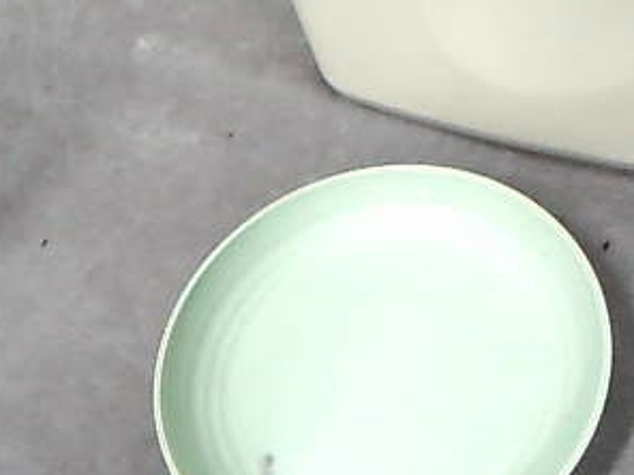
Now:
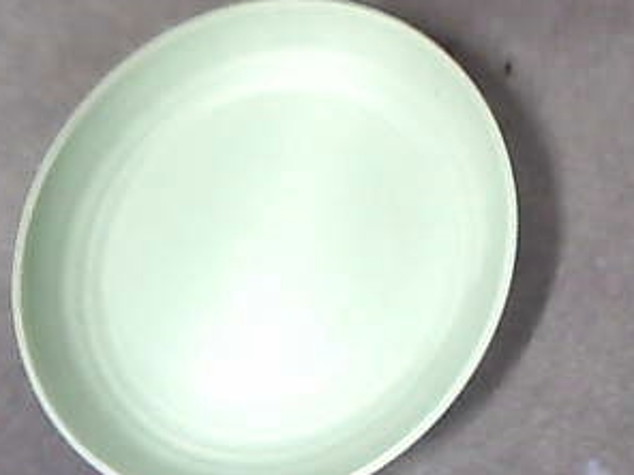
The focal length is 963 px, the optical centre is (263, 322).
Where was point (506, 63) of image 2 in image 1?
[605, 241]
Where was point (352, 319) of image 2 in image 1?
[451, 434]
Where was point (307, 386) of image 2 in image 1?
out of view
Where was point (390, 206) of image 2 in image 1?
[494, 344]
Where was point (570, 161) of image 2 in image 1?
out of view
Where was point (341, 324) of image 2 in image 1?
[441, 437]
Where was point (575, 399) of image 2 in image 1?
out of view
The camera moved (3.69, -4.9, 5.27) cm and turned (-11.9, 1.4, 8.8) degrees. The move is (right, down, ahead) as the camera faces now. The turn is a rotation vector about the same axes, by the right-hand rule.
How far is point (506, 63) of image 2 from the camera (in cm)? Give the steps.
Match in image 1: (605, 241)
Lens distortion: small
With the camera's turn undone = (605, 241) rotated by (11.9, -1.4, -8.8) degrees = (561, -17)
Disparity in y = -17 - 63 = -80 px
Pixels from centre = -17 - 322 = -339 px
Depth = (focal length × move down - pixels from centre × move ahead) / disparity = (963 × (-4.9) - (-339) × 5.27) / (-80) = (-4718.7 - (-1786.53)) / (-80) = -2932.17 / (-80) = 36.7 cm
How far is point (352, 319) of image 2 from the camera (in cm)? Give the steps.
Match in image 1: (451, 434)
Lens distortion: small
With the camera's turn undone = (451, 434) rotated by (11.9, -1.4, -8.8) degrees = (426, 206)
Disparity in y = 206 - 319 = -113 px
Pixels from centre = 206 - 322 = -116 px
Depth = (focal length × move down - pixels from centre × move ahead) / disparity = (963 × (-4.9) - (-116) × 5.27) / (-113) = (-4718.7 - (-611.32)) / (-113) = -4107.38 / (-113) = 36.3 cm
